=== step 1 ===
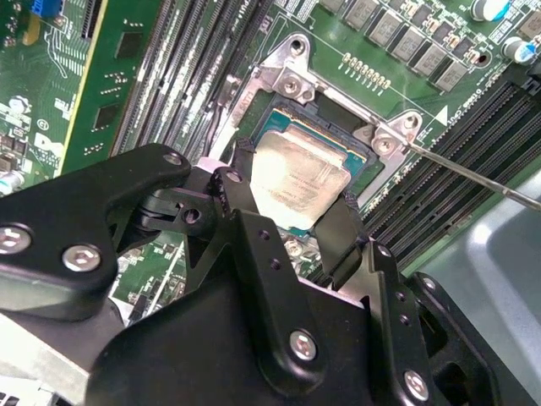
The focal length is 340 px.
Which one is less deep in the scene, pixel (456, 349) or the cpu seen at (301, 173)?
Pixel (456, 349)

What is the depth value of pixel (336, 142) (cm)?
Approx. 14.1 centimetres

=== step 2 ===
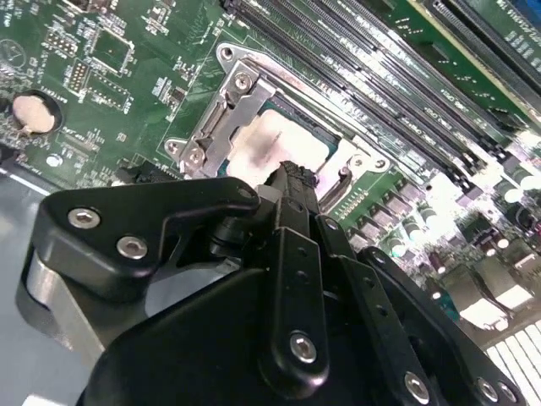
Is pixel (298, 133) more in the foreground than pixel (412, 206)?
Yep

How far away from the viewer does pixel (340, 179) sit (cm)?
Approx. 18.0 centimetres

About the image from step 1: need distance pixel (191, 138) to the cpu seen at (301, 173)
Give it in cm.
Approx. 5.1 centimetres

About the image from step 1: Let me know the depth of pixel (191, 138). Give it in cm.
Approx. 14.9 centimetres

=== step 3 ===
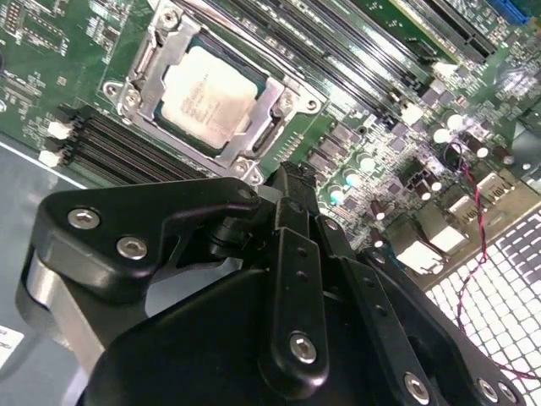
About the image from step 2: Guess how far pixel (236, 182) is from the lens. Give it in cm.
Approx. 11.2 centimetres

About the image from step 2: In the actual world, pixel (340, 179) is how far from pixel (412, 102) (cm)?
Approx. 5.1 centimetres

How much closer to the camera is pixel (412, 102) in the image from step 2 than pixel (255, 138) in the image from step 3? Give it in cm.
2.9 centimetres

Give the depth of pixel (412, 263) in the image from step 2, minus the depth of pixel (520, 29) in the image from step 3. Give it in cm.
5.5 centimetres

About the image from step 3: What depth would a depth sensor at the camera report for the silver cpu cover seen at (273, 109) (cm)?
Approx. 17.9 centimetres

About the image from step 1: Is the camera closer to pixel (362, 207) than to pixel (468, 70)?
Nope

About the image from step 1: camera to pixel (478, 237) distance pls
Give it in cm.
Approx. 16.3 centimetres

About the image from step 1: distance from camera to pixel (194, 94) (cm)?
Approx. 13.8 centimetres

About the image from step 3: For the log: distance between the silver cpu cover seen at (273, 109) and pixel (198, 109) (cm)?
Approx. 3.9 centimetres

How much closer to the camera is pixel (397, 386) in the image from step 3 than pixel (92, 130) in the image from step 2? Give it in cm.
11.2 centimetres

